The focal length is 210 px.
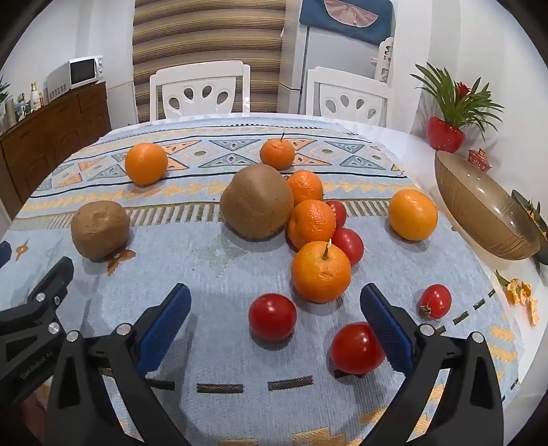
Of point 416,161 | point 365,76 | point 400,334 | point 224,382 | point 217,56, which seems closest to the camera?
point 400,334

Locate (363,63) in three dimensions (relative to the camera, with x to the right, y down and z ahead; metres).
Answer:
(0.520, -0.950, 0.879)

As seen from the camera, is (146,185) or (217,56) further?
(217,56)

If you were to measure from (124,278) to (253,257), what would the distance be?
0.112 meters

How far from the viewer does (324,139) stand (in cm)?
36.3

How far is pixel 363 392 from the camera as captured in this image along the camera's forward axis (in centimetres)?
9.1

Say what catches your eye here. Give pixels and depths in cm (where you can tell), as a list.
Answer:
- large kiwi [257, 202]: 15.6 cm
- glass bowl [480, 206]
- stemmed mandarin [321, 272]: 12.3 cm

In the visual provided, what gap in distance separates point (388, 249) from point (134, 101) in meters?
2.109

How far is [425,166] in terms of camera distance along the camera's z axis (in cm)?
40.5

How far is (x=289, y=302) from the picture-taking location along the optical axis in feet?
0.381

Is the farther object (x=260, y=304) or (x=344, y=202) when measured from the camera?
(x=344, y=202)

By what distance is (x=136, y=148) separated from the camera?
208 mm

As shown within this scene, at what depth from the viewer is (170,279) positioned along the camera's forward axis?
0.471ft

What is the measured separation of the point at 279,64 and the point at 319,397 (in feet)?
6.336

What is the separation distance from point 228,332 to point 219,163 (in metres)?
0.226

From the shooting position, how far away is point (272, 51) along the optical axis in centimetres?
129.1

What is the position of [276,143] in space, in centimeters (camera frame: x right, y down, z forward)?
(0.2, -10.7, 25.8)

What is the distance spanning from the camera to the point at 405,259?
0.173m
